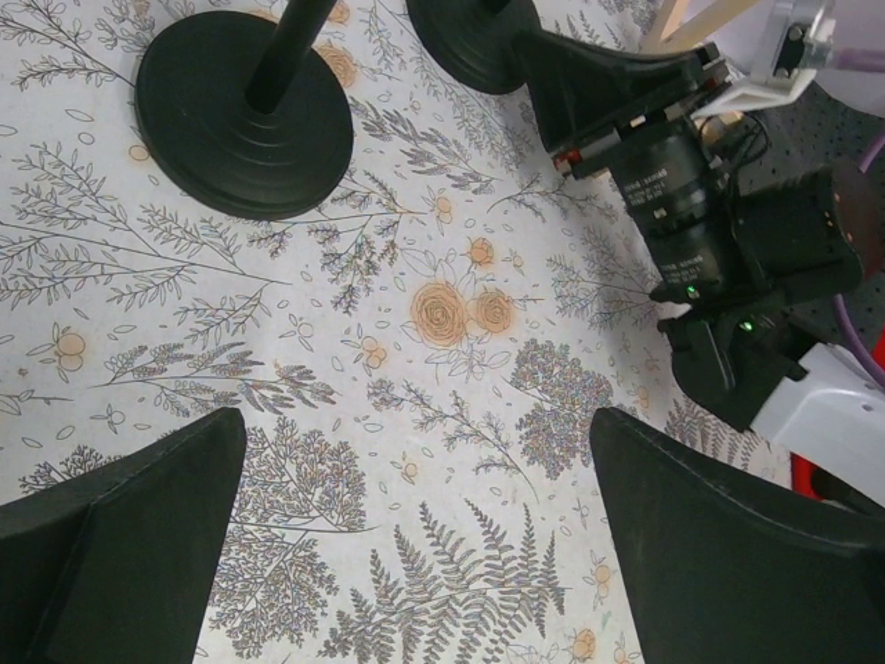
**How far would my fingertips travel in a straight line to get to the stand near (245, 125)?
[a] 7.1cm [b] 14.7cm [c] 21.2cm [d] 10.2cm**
c

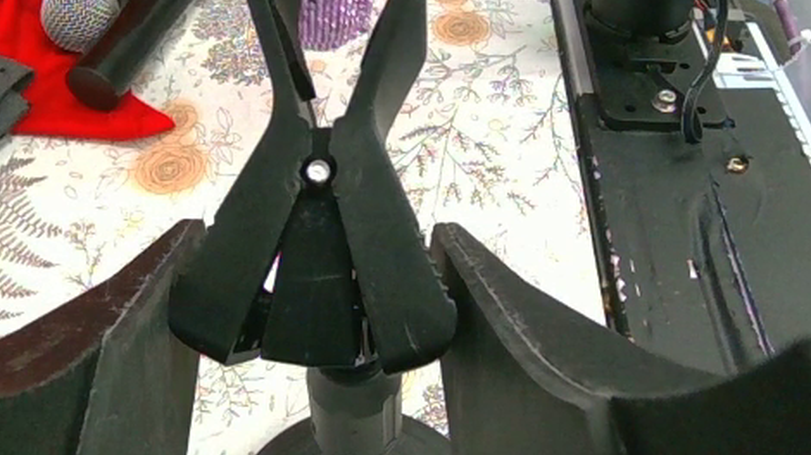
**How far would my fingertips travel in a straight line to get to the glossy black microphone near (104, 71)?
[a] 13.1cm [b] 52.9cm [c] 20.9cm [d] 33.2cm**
d

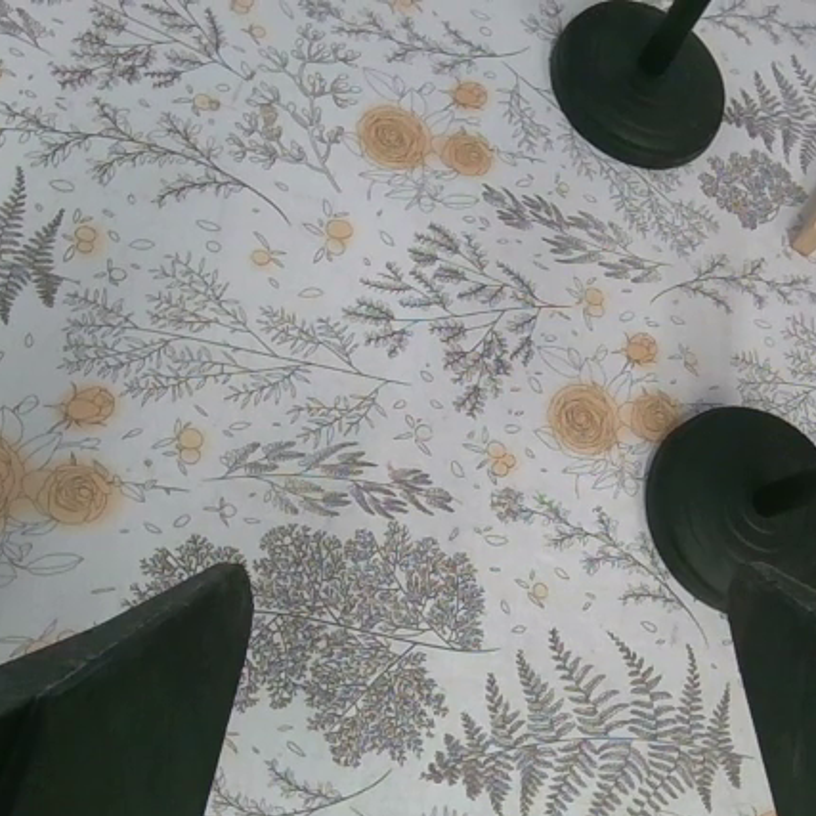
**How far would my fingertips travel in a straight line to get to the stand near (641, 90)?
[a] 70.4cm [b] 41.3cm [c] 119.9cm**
b

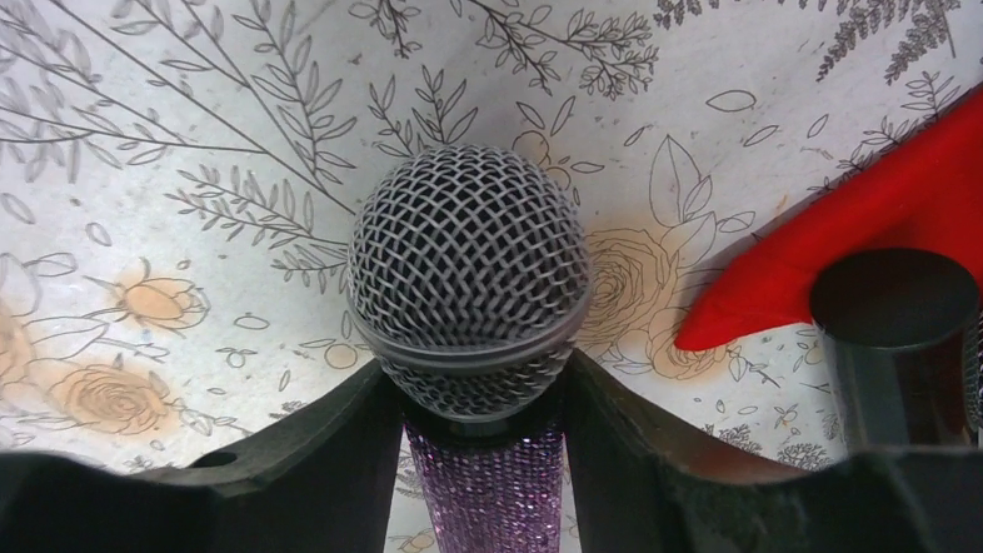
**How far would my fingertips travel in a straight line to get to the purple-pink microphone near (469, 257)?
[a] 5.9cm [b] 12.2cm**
a

